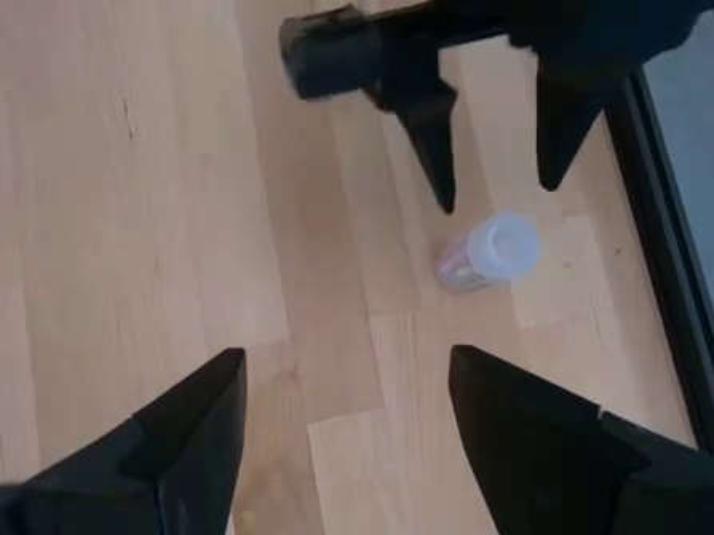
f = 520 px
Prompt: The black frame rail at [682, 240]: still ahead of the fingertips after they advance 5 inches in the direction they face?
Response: Yep

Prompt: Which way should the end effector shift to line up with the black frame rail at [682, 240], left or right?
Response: right

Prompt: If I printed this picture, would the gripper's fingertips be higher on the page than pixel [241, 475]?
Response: Yep

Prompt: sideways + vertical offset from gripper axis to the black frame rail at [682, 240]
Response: Right by 9.0 inches, then down by 1.2 inches

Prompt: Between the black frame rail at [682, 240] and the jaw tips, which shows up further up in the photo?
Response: The black frame rail at [682, 240]

